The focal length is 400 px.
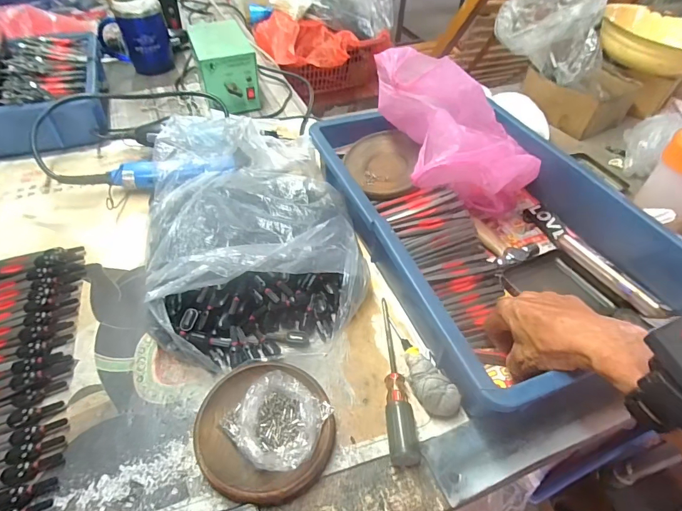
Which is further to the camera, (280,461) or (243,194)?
(243,194)

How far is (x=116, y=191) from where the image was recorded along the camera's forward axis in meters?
0.53

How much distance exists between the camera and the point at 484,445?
0.34m

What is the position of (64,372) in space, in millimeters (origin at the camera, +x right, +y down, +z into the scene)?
(-265, 112, 368)

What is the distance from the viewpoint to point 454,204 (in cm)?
47.6

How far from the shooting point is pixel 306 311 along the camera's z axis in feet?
1.37

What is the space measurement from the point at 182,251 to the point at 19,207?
295 mm

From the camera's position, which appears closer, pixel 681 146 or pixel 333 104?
pixel 681 146

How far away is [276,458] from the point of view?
309 millimetres

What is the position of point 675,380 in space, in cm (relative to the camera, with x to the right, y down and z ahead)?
(18.8, 7.1, 23.4)

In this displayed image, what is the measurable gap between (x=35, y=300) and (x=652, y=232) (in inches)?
25.32

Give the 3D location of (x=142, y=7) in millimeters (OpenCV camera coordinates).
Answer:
(-356, -441, 727)

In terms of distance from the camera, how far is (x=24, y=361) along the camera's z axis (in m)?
0.35

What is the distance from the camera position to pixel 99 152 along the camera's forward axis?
0.61 meters

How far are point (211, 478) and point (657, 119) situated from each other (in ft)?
2.46

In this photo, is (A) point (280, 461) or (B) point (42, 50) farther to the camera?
(B) point (42, 50)

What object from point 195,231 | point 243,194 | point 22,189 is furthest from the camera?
point 22,189

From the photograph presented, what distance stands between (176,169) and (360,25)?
0.59m

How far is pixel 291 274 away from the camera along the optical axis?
0.43 meters

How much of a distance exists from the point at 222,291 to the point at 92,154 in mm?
366

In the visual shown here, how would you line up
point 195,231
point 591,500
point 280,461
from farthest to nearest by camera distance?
point 591,500
point 195,231
point 280,461

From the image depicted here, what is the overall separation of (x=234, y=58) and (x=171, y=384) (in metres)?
0.51

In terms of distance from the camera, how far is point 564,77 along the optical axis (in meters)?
0.66
